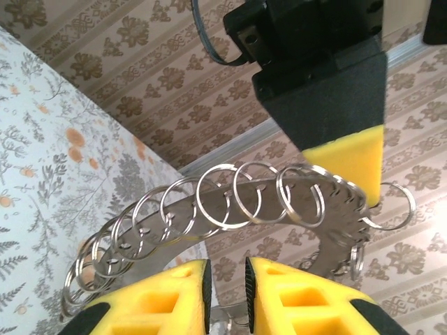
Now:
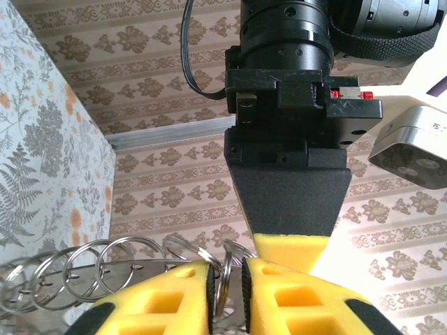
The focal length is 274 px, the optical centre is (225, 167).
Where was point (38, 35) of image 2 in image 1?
[102, 107]
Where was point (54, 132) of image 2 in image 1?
[136, 177]
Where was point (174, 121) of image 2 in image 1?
[231, 136]
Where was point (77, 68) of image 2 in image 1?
[138, 121]
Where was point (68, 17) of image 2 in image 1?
[118, 82]
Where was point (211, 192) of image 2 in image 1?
hidden
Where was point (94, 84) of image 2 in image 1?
[155, 128]
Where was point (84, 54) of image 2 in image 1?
[139, 107]
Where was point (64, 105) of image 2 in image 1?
[137, 154]
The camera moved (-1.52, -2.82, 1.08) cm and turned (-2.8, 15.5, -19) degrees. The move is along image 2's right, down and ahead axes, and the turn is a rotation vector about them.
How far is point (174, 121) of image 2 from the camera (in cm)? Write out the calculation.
Match in image 1: (231, 136)
Lens distortion: small
Without the rotation = (231, 136) rotated by (2.8, -15.5, 19) degrees = (169, 113)
Shift in y = 113 - 121 = -8 px, too small to triangulate
Depth by eye ≈ 87.1 cm
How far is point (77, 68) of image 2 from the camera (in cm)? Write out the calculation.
Match in image 1: (138, 121)
Lens distortion: small
Without the rotation = (138, 121) rotated by (2.8, -15.5, 19) degrees = (72, 58)
Shift in y = 58 - 68 = -10 px
Pixels from centre = 58 - 167 = -109 px
Depth = (focal length · move down - pixels from centre · move ahead) / shift = (274 · (-2.82) - (-109) · 1.08) / (-10) = (-772.68 - (-117.72)) / (-10) = -654.96 / (-10) = 65.5 cm
